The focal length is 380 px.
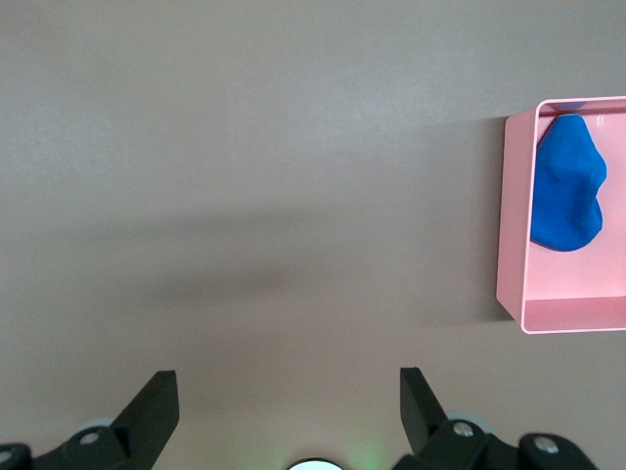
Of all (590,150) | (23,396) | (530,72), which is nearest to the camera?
(590,150)

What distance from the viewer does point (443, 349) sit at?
2.152ft

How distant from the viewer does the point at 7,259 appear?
2.077 feet

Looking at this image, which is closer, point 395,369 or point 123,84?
point 123,84

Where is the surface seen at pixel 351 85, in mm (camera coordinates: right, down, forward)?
(55, -227, 568)

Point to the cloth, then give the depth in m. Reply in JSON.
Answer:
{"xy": [565, 185], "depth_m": 0.543}

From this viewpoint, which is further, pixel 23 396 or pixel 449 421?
pixel 23 396

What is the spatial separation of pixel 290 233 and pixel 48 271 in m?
0.420

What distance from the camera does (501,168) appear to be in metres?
0.591

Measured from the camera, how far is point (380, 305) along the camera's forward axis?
641 millimetres

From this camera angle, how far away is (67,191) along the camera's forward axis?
1.994 feet

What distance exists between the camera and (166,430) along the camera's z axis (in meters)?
0.138

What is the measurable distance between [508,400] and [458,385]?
9.8 centimetres

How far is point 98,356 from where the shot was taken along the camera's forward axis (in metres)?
0.669

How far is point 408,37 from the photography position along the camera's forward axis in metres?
0.553

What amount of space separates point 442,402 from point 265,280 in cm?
38.8

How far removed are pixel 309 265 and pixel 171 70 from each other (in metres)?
0.369

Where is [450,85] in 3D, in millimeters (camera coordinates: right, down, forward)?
(203, -227, 567)
